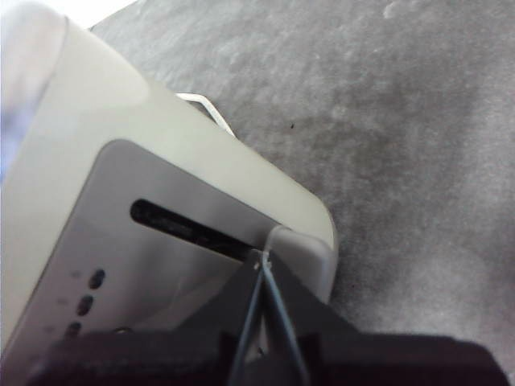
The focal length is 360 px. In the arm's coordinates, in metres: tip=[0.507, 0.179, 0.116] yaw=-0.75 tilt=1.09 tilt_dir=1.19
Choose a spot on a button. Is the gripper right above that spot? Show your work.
Button: pixel (302, 256)
Where the gripper would land: (368, 334)
Error right in the image ~ -0.004 m
Error up in the image ~ 0.022 m
Image right, in the arm's axes = (cos(yaw), sin(yaw)) = (cos(-0.75), sin(-0.75)) = (0.732, -0.682)
Image up, in the arm's axes = (-sin(yaw), cos(yaw)) = (0.682, 0.732)
Move = error right * image right + error up * image up = -0.004 * (0.732, -0.682) + 0.022 * (0.682, 0.732) = (0.012, 0.019) m
Target = tip + move = (0.507, 0.179) + (0.012, 0.019) = (0.519, 0.198) m
Distance to move = sqrt(0.012**2 + 0.019**2) = 0.022 m
Lined up (within 0.02 m)? 0.022 >= 0.02, so no
